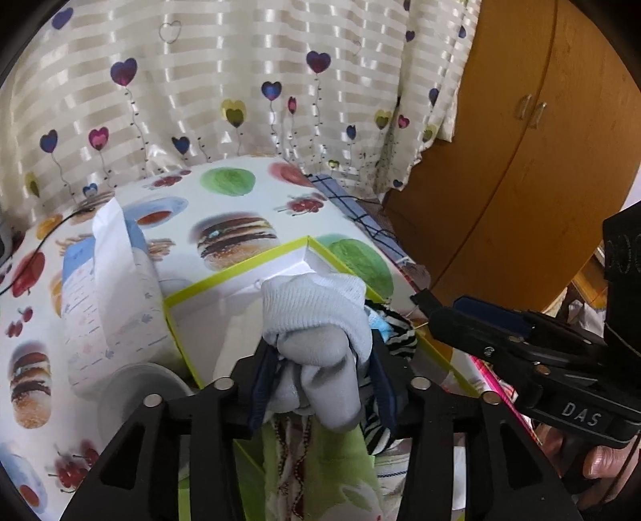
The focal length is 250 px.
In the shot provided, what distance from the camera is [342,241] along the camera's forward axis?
29.7 centimetres

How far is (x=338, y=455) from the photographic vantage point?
9.8cm

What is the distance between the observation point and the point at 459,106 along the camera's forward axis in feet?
1.972

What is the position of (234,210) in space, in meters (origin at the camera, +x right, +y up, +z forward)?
(-0.111, 0.080, 0.302)

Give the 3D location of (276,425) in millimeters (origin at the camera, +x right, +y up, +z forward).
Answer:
(-22, -78, 107)

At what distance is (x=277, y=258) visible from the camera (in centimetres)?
22.8

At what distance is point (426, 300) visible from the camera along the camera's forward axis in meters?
0.259

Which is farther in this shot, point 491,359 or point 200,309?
point 200,309

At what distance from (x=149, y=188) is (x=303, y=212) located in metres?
0.256

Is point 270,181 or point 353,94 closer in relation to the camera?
point 270,181

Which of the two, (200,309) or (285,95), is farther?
(285,95)

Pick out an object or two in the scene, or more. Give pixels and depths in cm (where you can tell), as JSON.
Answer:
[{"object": "tissue pack", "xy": [104, 289]}, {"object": "wooden cupboard", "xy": [521, 160]}, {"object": "grey round lid", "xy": [136, 385], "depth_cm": 10.0}]

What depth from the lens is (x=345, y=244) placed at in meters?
0.294

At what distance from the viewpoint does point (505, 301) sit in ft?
2.293

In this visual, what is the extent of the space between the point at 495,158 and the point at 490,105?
184mm

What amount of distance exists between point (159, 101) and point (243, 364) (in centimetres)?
53.5

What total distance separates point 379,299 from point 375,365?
0.380ft

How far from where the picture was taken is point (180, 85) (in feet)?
1.062
